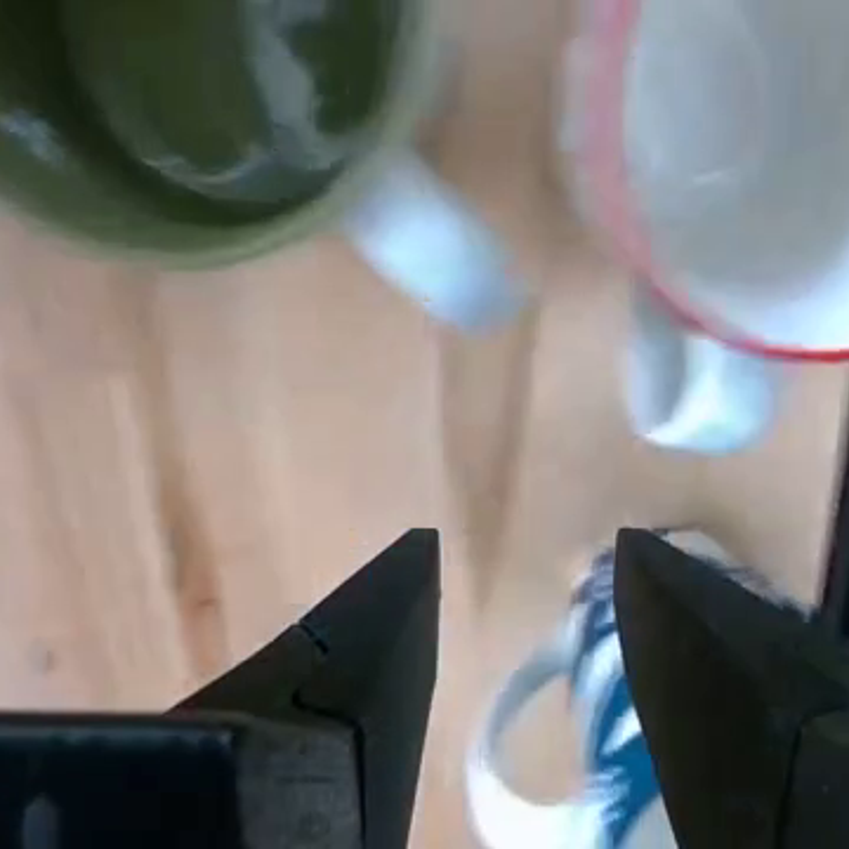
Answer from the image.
Query: Nudging the red-netted white mug at pixel (800, 267) sideways with fingers on its left side in the camera's view: away from the gripper or toward the gripper?
Result: Away from the gripper
Query: Measuring horizontal pixel position from the image's left edge, is the white handle at pixel (423, 237) farther from that edge than the red-netted white mug at pixel (800, 267)?
Result: No
Query: If the photo were flipped upside down, which of the blue-and-white mug at pixel (628, 793) or the white handle at pixel (423, 237) would end up nearer the top edge?
Result: The blue-and-white mug
